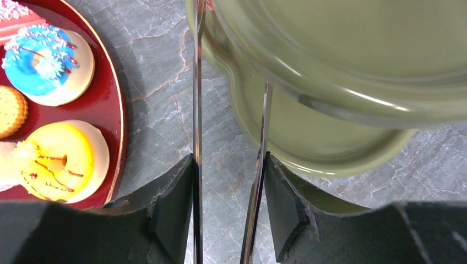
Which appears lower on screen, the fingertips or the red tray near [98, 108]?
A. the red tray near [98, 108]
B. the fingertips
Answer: B
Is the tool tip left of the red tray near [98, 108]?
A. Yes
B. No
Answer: B
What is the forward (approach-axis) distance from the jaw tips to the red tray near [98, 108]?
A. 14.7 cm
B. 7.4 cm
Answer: B
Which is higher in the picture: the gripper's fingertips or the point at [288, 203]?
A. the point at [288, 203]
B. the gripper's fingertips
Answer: B
